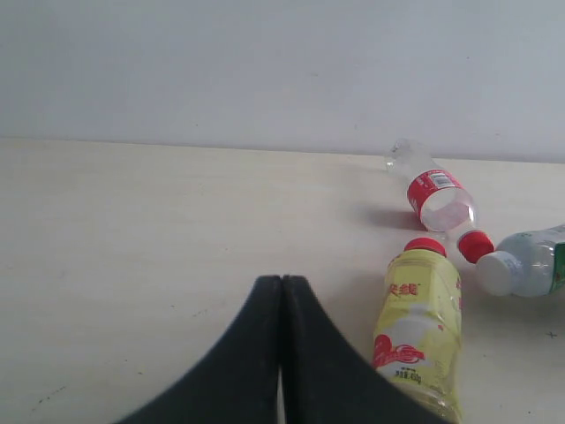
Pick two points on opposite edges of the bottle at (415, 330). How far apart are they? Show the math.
Actual size ~ 6.2 cm
Opposite edges: (375, 330), (460, 330)
Size in the image = 460 - 375 = 85 px
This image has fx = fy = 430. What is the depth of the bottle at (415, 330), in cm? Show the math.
Distance = focal length * actual size / size in the image = 430 * 6.2 / 85 = 31.4 cm
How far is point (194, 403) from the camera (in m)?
0.062
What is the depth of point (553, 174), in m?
0.722
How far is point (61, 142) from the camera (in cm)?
64.6
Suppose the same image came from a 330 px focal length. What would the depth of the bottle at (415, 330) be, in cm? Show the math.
Distance = focal length * actual size / size in the image = 330 * 6.2 / 85 = 24.1 cm
